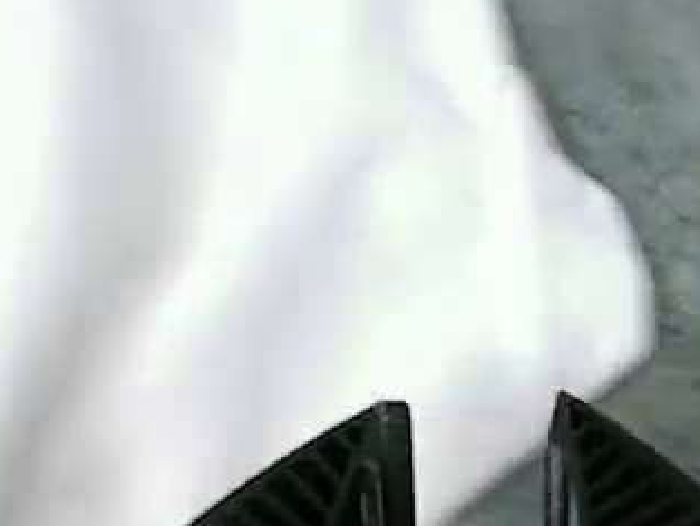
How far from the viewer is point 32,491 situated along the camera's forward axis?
18.6cm

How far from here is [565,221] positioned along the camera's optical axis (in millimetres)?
184

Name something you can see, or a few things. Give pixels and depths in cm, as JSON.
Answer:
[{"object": "loose white shirt", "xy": [99, 143], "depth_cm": 18.4}]

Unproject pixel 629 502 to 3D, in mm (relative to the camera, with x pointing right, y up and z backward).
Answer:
(30, -26, -107)

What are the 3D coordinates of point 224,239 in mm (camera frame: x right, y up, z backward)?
(-22, 4, -185)

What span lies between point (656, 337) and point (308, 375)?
0.221 feet

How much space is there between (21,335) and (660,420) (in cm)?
11.9

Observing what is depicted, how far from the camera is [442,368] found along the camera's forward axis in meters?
0.184

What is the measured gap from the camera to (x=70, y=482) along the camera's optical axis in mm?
186

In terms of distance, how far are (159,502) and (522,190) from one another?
86 mm

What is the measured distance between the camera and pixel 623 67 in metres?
0.187

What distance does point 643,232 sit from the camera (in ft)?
0.624

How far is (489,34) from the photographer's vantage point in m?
0.184

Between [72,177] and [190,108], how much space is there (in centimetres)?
2.4

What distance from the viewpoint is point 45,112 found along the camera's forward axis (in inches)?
7.23
